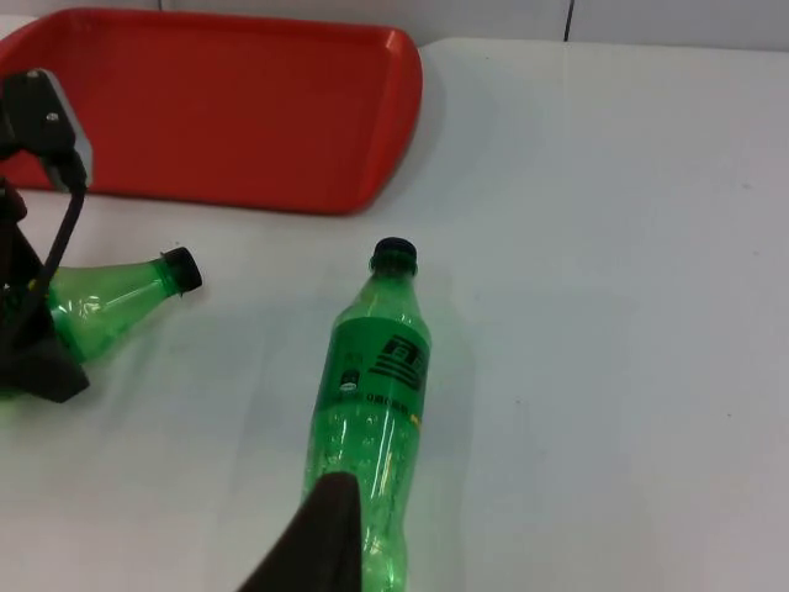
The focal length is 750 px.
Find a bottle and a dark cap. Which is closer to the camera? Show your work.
Bottle: at (371, 397), depth ≈ 39.3 cm
Dark cap: at (179, 259), depth ≈ 49.1 cm
Depths: 39.3 < 49.1
Closer: bottle
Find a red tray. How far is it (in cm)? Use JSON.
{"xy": [275, 114], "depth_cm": 64.9}
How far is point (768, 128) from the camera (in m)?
0.633
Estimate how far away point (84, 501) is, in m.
0.422
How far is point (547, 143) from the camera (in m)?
0.625
